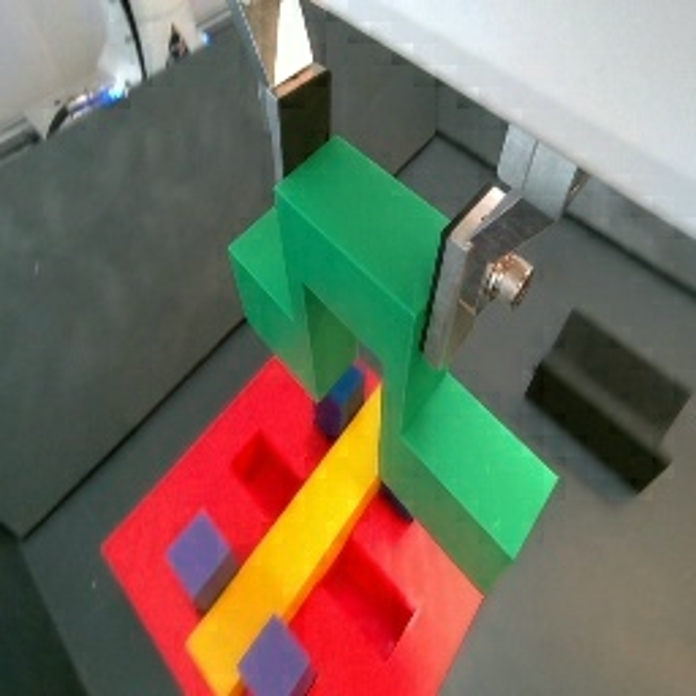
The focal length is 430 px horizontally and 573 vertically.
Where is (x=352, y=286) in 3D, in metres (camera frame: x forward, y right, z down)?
(0.144, 0.004, -0.016)

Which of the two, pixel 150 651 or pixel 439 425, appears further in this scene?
pixel 150 651

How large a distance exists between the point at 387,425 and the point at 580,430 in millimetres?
317

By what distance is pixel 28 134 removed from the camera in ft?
2.349

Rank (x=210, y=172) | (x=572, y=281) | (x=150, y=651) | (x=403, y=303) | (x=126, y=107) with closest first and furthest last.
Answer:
1. (x=403, y=303)
2. (x=150, y=651)
3. (x=126, y=107)
4. (x=210, y=172)
5. (x=572, y=281)

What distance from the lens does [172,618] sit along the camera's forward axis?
0.296 meters

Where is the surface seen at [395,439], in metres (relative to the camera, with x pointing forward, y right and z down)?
(0.177, 0.023, 0.027)

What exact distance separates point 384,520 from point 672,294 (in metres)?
0.433

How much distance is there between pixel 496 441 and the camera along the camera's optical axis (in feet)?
0.559

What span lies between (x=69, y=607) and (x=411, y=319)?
0.371m

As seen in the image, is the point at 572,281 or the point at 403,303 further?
the point at 572,281

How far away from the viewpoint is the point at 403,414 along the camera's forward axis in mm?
162

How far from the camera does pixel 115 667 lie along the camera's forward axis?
0.330 metres

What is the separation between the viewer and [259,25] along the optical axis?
134 millimetres

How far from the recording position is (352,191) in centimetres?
15.1

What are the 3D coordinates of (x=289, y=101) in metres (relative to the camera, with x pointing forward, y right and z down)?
(0.142, -0.017, -0.062)

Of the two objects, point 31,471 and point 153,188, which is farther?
point 153,188

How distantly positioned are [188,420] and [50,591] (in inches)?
6.09

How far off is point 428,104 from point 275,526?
52.8 cm

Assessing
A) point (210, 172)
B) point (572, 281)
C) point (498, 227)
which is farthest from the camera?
point (572, 281)

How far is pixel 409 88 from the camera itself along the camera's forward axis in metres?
0.610

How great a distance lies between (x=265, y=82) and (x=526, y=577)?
35.5 cm

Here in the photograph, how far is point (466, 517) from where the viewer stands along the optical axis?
163 millimetres
